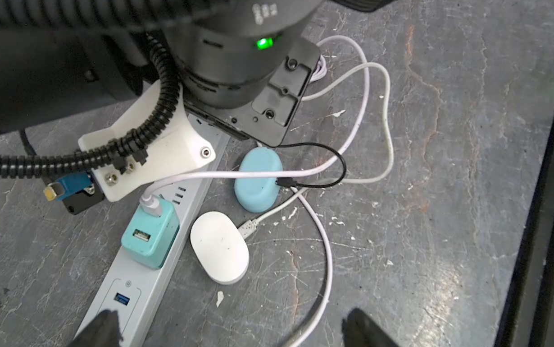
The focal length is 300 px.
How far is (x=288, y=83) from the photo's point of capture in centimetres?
18.5

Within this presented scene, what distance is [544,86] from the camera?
1.251 ft

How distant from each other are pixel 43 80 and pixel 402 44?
16.50 inches

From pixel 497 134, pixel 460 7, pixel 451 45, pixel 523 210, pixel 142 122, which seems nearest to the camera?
pixel 142 122

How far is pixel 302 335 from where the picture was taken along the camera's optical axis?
253mm

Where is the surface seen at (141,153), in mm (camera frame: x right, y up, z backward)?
(-75, 10, -157)

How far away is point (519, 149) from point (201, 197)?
1.054ft

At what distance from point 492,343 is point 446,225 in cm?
8.5

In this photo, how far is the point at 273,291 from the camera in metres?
0.271

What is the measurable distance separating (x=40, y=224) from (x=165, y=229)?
0.167 metres

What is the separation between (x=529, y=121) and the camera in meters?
0.360

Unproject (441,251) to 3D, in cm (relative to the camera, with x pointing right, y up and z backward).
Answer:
(13.8, -6.1, -29.5)

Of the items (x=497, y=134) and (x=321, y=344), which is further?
(x=497, y=134)

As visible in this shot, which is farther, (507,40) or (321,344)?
(507,40)

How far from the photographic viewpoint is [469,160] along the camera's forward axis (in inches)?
13.22

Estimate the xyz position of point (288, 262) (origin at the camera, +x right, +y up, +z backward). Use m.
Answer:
(0.008, -0.073, -0.281)

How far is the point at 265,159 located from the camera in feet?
0.957

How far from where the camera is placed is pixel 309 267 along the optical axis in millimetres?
281

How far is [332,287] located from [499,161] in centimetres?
20.8

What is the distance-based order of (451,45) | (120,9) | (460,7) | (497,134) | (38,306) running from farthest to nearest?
(460,7) > (451,45) > (497,134) > (38,306) > (120,9)

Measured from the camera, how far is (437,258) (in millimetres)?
293

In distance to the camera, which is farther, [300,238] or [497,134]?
[497,134]

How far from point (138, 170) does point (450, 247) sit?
27.0cm
